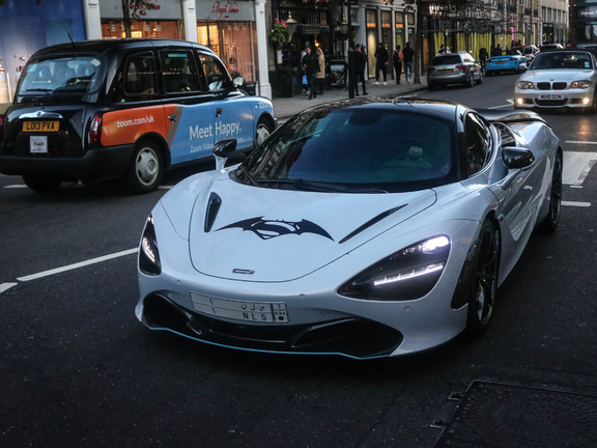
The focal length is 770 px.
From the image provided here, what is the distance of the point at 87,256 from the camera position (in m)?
6.20

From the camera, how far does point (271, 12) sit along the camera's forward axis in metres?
30.2

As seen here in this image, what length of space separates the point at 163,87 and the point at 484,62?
49.8 meters

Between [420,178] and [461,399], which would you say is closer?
[461,399]

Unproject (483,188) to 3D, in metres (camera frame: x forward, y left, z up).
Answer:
(4.31, -1.04, 0.20)

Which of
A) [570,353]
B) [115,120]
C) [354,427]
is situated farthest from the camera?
[115,120]

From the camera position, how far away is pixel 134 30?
22710 mm

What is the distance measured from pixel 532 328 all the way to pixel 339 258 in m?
1.39

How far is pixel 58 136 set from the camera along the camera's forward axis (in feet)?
28.0

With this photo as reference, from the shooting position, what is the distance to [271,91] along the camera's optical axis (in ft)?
93.5

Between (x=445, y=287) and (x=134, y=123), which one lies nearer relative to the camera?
(x=445, y=287)

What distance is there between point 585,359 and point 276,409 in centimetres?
159

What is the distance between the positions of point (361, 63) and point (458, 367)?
2573 centimetres

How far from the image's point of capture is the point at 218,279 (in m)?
3.60

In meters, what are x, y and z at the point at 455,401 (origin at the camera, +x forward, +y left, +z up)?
(3.37, -0.69, -0.78)

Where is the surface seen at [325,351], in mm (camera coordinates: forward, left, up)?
(3520, -126, -581)

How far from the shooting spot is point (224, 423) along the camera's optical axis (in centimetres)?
324

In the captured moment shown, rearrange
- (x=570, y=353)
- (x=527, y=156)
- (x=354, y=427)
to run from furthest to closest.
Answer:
(x=527, y=156)
(x=570, y=353)
(x=354, y=427)

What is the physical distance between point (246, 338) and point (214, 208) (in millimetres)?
933

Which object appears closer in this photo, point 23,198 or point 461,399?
point 461,399

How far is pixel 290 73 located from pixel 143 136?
2033cm

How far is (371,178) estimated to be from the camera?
441 cm

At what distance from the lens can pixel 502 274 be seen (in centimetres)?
453
